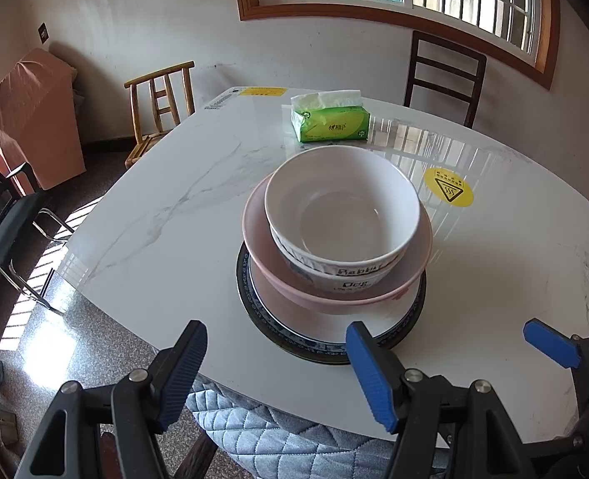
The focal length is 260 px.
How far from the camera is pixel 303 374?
216mm

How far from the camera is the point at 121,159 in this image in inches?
65.39

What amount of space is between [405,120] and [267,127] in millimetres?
329

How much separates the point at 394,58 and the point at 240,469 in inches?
67.43

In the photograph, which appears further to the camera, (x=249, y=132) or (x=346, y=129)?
(x=249, y=132)

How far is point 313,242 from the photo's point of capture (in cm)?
21.5

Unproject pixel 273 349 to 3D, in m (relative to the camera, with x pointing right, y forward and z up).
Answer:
(-0.020, 0.233, -0.107)

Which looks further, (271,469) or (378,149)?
(378,149)

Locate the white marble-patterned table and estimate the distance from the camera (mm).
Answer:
(163, 234), 329 mm

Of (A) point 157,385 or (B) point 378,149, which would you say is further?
(B) point 378,149

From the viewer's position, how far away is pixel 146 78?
1.00 meters

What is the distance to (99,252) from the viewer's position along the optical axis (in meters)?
0.31

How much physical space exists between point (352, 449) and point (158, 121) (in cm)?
153.6

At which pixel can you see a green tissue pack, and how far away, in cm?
(332, 124), 41.8 cm

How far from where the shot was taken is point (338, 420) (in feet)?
0.61

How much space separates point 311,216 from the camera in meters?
0.22

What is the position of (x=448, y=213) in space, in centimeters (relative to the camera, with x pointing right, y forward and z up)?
(23.7, 33.9, 4.2)

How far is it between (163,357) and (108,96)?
2.20m

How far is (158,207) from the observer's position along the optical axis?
36.4 cm
